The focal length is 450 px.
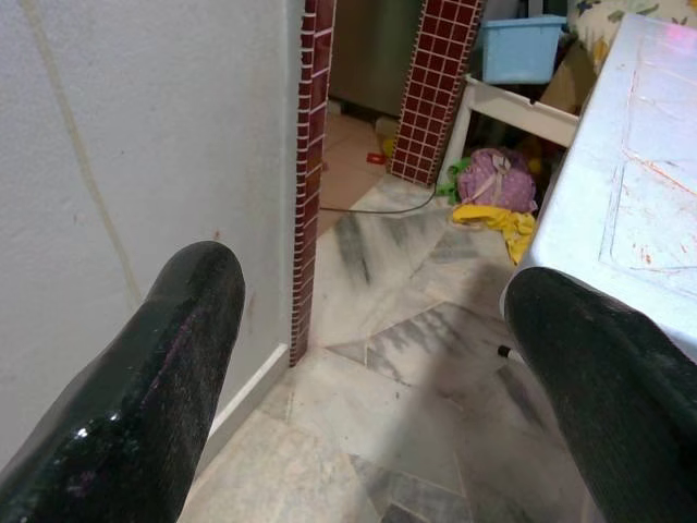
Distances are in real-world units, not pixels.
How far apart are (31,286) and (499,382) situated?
0.933 metres

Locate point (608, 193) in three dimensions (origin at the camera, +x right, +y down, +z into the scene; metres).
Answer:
(0.161, -0.045, 0.278)

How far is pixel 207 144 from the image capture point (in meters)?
0.491

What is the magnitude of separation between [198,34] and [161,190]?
0.157m

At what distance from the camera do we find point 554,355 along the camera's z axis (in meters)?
0.085

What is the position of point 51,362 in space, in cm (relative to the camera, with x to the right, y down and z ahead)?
(-29.1, 9.4, 42.2)

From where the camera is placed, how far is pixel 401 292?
1203 mm

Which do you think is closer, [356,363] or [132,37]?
[132,37]

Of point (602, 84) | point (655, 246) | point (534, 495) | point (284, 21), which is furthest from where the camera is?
point (534, 495)

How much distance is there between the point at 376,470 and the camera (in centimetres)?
85.4

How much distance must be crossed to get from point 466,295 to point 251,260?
72.0cm

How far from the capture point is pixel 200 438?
0.247 ft

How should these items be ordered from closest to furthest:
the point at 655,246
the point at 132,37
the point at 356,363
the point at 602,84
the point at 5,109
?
the point at 655,246, the point at 5,109, the point at 132,37, the point at 602,84, the point at 356,363

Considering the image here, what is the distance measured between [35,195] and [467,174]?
4.351ft

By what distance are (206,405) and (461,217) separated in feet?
4.709

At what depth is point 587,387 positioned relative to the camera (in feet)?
0.245

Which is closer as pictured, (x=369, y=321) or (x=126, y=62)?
(x=126, y=62)

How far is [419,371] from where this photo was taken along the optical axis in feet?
3.362

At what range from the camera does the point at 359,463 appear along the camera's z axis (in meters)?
0.859

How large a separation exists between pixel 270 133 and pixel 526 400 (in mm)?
809

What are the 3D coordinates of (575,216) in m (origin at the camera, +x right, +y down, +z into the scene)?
(0.128, -0.028, 0.254)

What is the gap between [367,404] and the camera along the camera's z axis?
3.111 feet

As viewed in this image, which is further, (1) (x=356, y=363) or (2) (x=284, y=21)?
(1) (x=356, y=363)
